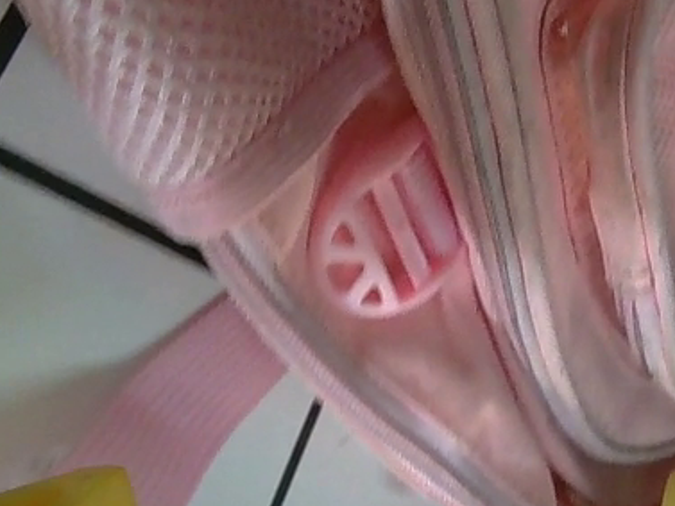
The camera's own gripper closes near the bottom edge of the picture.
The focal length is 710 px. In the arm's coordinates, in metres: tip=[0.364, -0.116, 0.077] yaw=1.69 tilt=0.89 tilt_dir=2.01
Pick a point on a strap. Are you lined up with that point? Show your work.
Strap: at (176, 413)
Spot straight below the gripper: (139, 380)
Error right in the picture ≈ 0.008 m
Error up in the picture ≈ -0.010 m
Picture right, in the arm's axes = (cos(yaw), sin(yaw)) = (cos(1.69), sin(1.69)) = (-0.119, 0.993)
Picture up, in the arm's axes = (-sin(yaw), cos(yaw)) = (-0.993, -0.119)
Move = error right * picture right + error up * picture up = 0.008 * (-0.119, 0.993) + (-0.010) * (-0.993, -0.119) = (0.009, 0.009) m
New position = tip + move = (0.364, -0.116) + (0.009, 0.009) = (0.373, -0.107) m
Distance to move = sqrt(0.009^2 + 0.009^2) = 0.013 m
Lined up (within 0.02 m)? 0.013 < 0.02, so yes
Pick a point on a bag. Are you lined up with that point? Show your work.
Bag: at (550, 122)
Spot straight below the gripper: (139, 380)
Error right in the picture ≈ 0.065 m
Error up in the picture ≈ 0.048 m
Picture right, in the arm's axes = (cos(yaw), sin(yaw)) = (cos(1.69), sin(1.69)) = (-0.119, 0.993)
Picture up, in the arm's axes = (-sin(yaw), cos(yaw)) = (-0.993, -0.119)
Move = error right * picture right + error up * picture up = 0.065 * (-0.119, 0.993) + 0.048 * (-0.993, -0.119) = (-0.055, 0.059) m
New position = tip + move = (0.364, -0.116) + (-0.055, 0.059) = (0.309, -0.057) m
Distance to move = sqrt((-0.055)^2 + 0.059^2) = 0.081 m
Lined up (within 0.02 m)? 0.081 >= 0.02, so no
